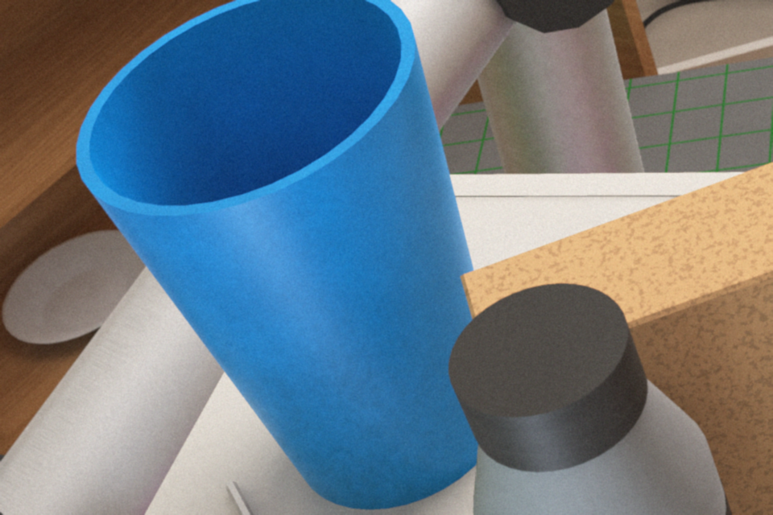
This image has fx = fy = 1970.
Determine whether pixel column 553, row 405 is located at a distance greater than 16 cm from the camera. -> Yes
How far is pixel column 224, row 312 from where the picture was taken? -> 40.9 cm
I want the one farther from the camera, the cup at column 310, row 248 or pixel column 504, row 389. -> The cup at column 310, row 248
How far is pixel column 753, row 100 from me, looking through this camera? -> 141.2 cm
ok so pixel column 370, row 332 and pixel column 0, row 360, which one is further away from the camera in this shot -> Pixel column 0, row 360
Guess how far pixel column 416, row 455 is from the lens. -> 44.3 cm
